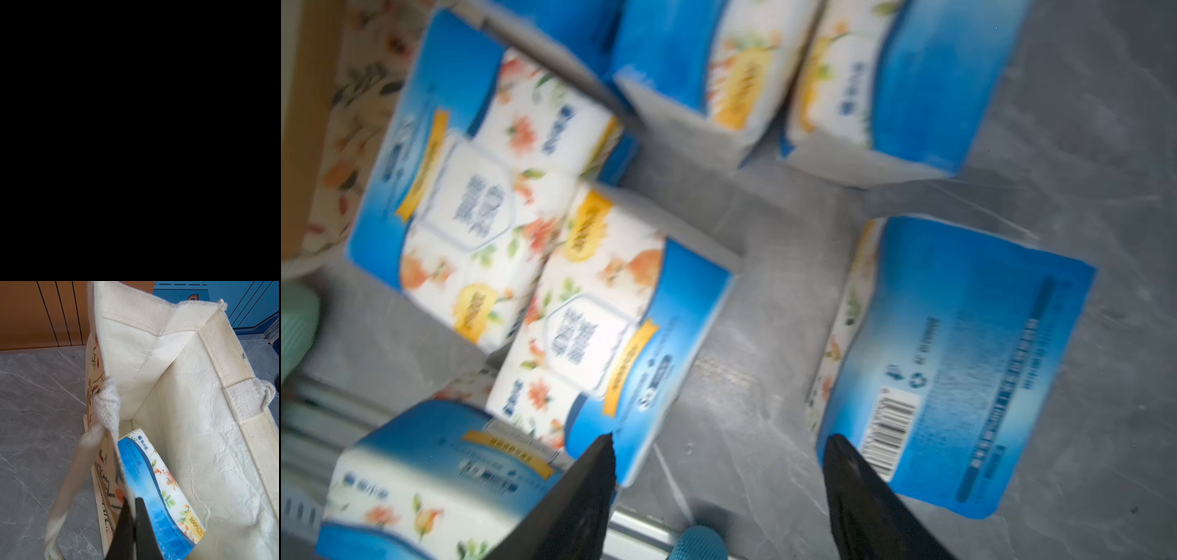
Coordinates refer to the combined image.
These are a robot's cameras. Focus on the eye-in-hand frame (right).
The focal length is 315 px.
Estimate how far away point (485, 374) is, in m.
0.222
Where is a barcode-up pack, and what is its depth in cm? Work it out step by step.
Position in the image: (961, 362)
Endpoints: (910, 496), (994, 238)
Apparent span = √((994 - 910)² + (496 - 238)²) = 271 px
Physical span ≈ 12.7 cm
Depth = focal length · physical span / apparent span = 315 · 12.7 / 271 = 14.8 cm
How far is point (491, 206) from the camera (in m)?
0.149
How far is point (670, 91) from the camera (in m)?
0.121
